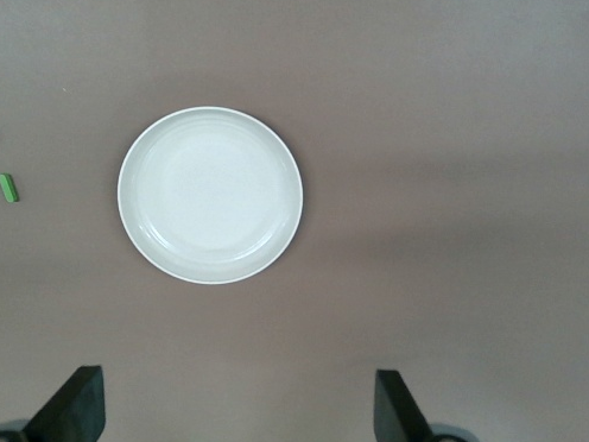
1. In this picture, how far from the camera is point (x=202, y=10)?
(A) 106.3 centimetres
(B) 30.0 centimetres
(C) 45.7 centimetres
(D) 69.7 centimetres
C
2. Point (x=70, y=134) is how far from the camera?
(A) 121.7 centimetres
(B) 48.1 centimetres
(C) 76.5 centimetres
B
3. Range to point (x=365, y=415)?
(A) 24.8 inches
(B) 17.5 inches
A
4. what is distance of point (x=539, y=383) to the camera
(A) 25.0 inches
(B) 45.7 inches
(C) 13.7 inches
A
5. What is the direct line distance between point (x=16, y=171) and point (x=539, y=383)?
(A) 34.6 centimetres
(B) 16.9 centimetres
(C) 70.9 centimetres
C
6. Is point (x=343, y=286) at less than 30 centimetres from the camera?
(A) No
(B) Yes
A
